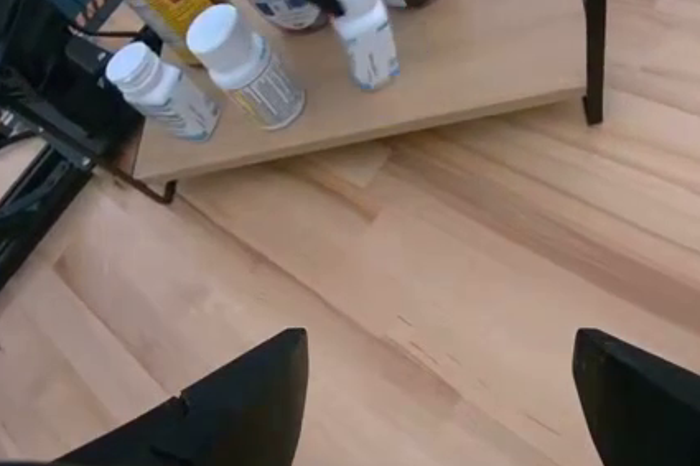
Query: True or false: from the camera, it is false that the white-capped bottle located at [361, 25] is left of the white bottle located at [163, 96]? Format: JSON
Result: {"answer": "true"}
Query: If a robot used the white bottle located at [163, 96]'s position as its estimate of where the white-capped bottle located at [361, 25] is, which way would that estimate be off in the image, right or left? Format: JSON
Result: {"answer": "left"}
